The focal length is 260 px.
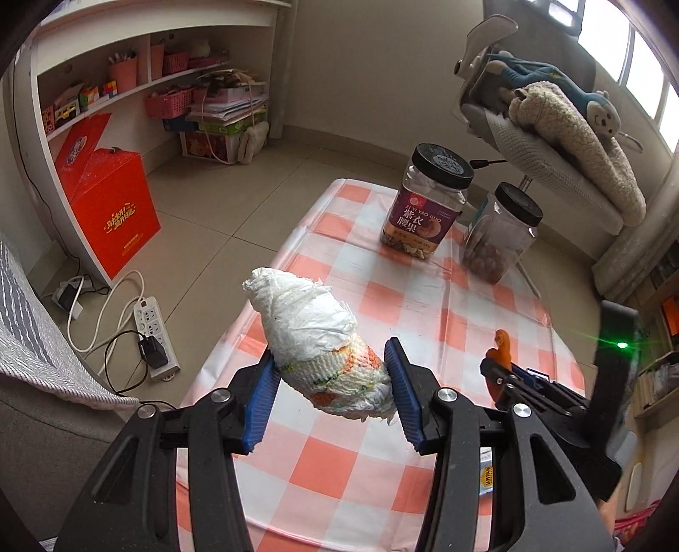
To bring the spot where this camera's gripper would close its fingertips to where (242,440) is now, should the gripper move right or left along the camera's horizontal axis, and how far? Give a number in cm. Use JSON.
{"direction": "left", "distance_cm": 2.5}

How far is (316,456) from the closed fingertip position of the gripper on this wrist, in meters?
0.17

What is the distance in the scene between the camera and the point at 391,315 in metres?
0.34

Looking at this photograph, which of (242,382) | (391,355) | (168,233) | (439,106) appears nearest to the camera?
(242,382)

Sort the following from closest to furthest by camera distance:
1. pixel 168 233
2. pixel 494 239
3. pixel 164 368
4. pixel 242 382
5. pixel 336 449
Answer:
1. pixel 242 382
2. pixel 336 449
3. pixel 494 239
4. pixel 164 368
5. pixel 168 233

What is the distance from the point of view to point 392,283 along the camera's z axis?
14.91 inches

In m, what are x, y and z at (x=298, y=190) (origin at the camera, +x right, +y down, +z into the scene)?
(-0.137, -0.345, 0.946)

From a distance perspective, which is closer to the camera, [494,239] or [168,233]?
[494,239]

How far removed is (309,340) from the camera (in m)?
0.09

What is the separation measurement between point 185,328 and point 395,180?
1031 mm

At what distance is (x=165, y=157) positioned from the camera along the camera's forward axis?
3.209ft

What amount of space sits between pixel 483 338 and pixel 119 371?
0.75m

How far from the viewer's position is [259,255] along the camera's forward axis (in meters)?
0.72

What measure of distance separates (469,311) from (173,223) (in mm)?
875

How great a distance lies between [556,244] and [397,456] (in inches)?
60.08

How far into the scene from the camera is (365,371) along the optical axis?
96mm

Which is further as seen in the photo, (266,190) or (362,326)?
(266,190)

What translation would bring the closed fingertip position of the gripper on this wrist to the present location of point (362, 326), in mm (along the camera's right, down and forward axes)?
(36, 22, 196)

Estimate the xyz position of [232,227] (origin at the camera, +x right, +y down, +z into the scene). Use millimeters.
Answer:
(-321, -170, 775)

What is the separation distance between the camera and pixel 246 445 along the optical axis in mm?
61

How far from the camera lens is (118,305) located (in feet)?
1.74

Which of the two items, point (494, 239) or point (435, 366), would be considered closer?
point (435, 366)

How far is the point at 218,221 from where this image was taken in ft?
2.57

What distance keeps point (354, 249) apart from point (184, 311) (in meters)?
0.45

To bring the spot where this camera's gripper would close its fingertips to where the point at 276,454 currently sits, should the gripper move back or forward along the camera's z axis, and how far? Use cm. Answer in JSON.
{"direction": "forward", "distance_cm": 8.6}

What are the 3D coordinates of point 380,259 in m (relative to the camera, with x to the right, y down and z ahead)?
(0.073, -0.035, 0.405)

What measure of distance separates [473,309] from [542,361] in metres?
0.17
